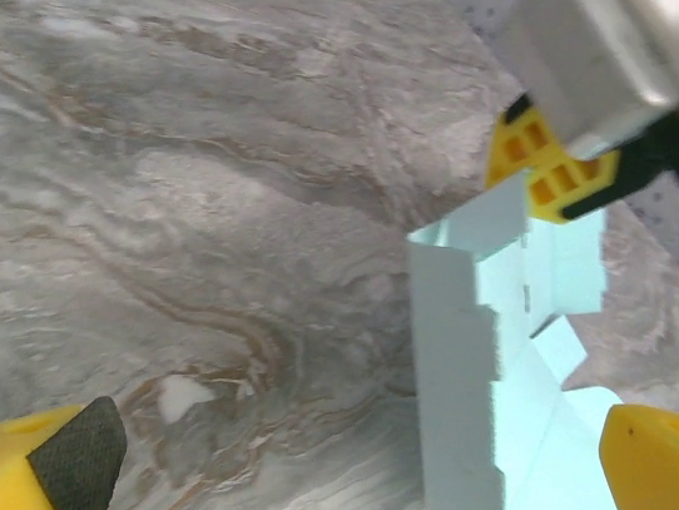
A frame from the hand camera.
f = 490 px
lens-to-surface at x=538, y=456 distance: 0.279 m.
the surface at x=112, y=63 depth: 0.279 m.
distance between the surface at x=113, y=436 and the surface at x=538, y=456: 0.255 m.
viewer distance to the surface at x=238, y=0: 0.386 m.
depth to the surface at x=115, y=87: 0.271 m.
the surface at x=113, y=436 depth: 0.095 m.
